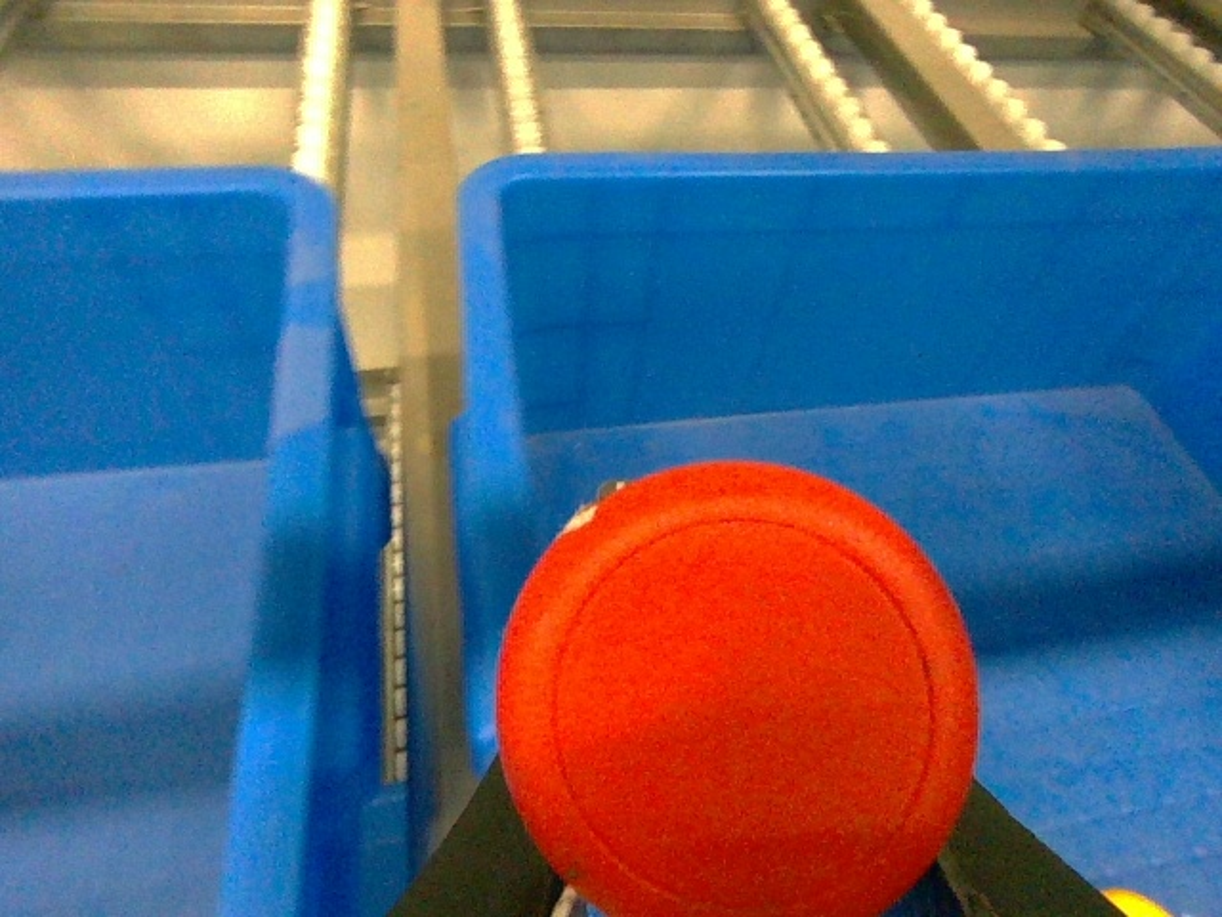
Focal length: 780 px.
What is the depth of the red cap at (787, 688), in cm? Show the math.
True span ≈ 4.1 cm
Endpoints: (497, 688), (978, 688)
Span in the image = 978 − 497 = 481 px
Distance = focal length × true span / span in the image = 780 × 4.1 / 481 = 6.6 cm
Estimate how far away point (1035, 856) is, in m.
0.065
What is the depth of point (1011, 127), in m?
0.717
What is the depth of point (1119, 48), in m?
0.908
